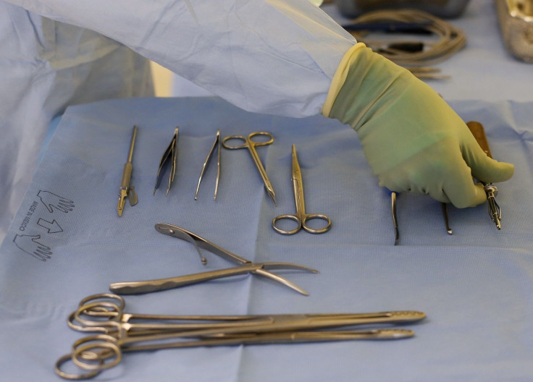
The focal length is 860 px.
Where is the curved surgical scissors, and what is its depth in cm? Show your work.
Location: (300, 206)
Edge pixels: (292, 145), (305, 230)
Apparent size = √((305 − 292)² + (230 − 145)²) = 86 px
Physical size ≈ 7.7 cm
Distance from the camera = focal length × physical size ÷ apparent size = 860 × 7.7 ÷ 86 = 77.0 cm
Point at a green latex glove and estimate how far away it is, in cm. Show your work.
Location: (409, 131)
Edge pixels: (340, 69), (486, 199)
Apparent size = √((486 − 340)² + (199 − 69)²) = 195 px
Physical size ≈ 17.1 cm
Distance from the camera = focal length × physical size ÷ apparent size = 860 × 17.1 ÷ 195 = 75.4 cm
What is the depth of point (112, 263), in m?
0.715
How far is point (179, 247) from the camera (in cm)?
72.9
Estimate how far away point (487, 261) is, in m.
0.707
